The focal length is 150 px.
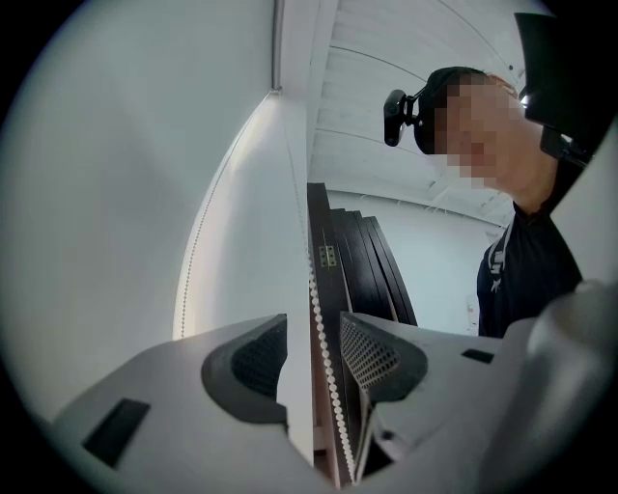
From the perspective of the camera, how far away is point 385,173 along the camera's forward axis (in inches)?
59.75

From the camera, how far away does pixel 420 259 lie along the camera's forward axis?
154.6 centimetres

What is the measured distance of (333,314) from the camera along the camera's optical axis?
0.931 feet

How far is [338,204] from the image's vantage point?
1.708 m

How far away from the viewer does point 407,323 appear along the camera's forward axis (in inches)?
15.31

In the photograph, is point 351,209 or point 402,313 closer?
point 402,313

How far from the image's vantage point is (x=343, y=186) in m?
1.678

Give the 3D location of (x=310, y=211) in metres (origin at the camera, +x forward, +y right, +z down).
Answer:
(0.383, 0.004, -0.094)

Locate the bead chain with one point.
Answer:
(322, 333)

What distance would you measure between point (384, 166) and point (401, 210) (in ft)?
2.276

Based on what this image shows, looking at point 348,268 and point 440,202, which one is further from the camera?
point 440,202

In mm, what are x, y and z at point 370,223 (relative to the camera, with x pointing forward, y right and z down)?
(526, 233, -89)

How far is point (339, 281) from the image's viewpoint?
314 mm

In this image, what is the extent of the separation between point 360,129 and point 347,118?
177 millimetres

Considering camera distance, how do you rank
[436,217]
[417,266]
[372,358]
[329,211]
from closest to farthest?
[372,358] → [329,211] → [417,266] → [436,217]

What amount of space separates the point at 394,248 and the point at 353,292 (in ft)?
4.744

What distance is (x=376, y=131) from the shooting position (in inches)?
44.36

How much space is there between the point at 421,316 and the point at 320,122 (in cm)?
223.0
